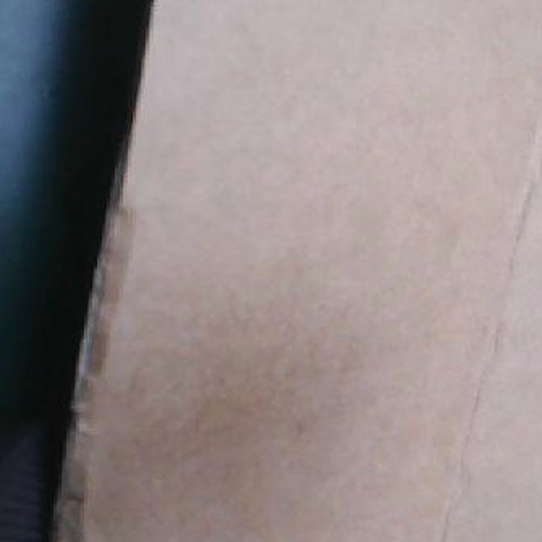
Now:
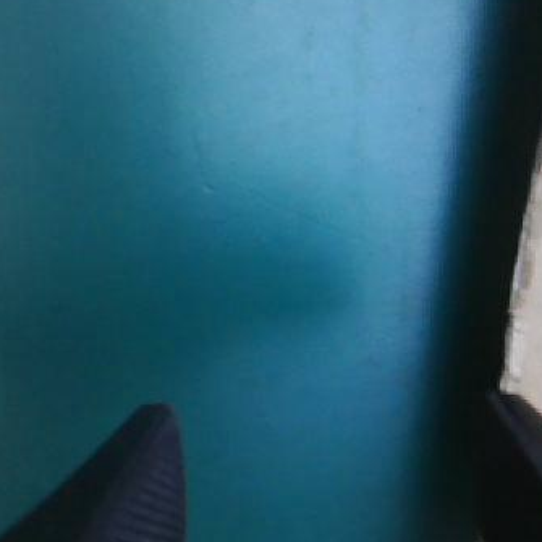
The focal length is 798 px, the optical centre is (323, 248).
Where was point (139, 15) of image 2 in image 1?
out of view
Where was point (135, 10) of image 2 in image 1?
out of view
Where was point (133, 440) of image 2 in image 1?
on the gripper
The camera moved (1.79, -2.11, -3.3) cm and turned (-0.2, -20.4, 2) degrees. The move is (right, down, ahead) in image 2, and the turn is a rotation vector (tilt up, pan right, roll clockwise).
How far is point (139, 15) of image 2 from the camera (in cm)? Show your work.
Match in image 1: out of view, so can't triangulate
Depth ≈ 14.0 cm
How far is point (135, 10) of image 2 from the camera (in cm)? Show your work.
Match in image 1: out of view, so can't triangulate
Depth ≈ 14.0 cm
